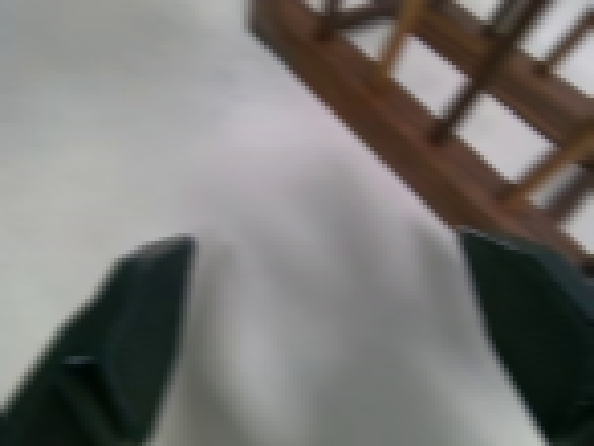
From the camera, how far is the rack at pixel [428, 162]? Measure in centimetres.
14.5
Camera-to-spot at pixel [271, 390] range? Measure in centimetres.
10.3
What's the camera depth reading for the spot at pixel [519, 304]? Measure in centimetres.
7.4
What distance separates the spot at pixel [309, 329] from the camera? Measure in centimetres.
11.5
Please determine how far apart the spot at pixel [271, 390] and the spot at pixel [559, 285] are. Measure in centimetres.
7.5
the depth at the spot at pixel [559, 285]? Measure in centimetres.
6.5
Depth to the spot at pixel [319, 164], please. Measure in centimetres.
15.5
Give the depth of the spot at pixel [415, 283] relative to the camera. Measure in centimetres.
12.7
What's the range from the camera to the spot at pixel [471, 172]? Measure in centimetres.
14.4
